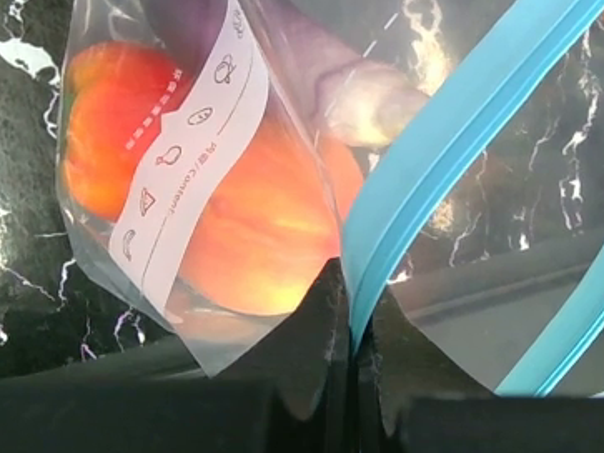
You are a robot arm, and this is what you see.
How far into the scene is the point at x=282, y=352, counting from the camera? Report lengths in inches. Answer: 3.7
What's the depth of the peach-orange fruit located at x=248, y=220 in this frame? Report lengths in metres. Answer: 0.245
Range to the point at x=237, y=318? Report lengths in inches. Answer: 9.7
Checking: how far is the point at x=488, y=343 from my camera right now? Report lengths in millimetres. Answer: 489
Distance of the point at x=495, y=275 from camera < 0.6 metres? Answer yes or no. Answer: Yes.
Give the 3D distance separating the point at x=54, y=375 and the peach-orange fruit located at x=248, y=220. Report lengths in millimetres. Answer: 207
